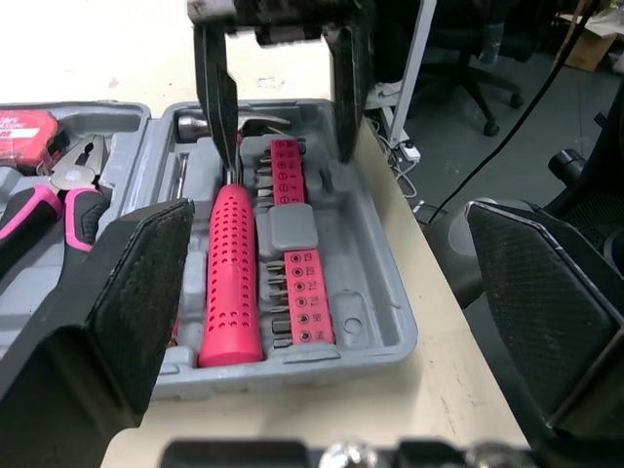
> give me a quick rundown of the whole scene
An open grey tool case sits on a light-coloured table, holding pink-handled tools and a rack of bits. Black gripper parts frame the view at the top and both sides. The floor, some cables and the base of an office chair are visible in the background at right.
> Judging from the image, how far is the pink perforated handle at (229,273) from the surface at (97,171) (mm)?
109 mm
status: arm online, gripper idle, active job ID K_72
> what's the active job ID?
The active job ID is K_72.
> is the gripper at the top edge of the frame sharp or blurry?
It's blurry, noticeably softer than the toolbox behind it.
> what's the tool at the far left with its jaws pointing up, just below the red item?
It's a pair of pliers with black and pink handles.
